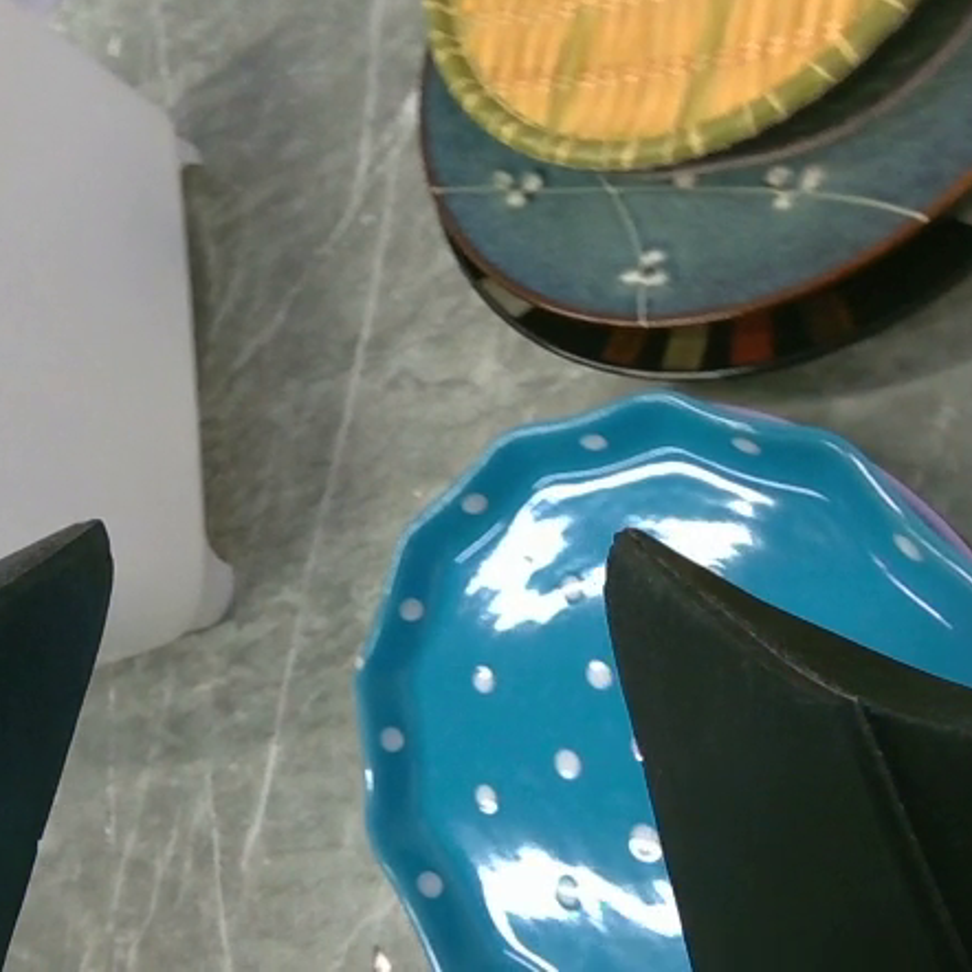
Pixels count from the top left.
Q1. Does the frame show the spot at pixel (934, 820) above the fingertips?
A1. no

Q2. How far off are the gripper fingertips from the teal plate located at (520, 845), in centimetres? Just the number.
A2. 17.0

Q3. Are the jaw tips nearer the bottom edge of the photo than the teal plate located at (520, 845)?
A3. no

